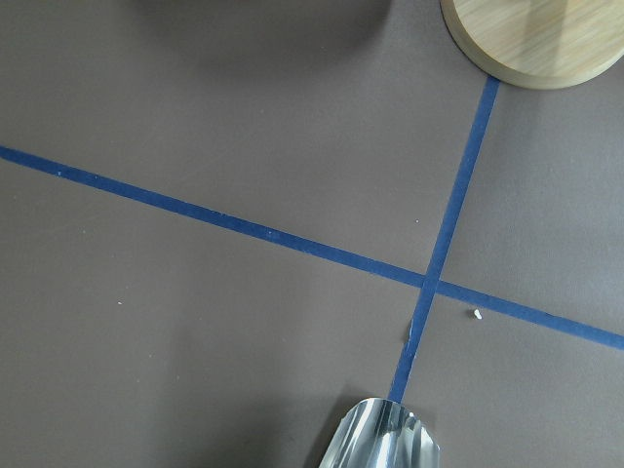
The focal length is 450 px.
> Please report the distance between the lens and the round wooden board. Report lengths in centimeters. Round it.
32
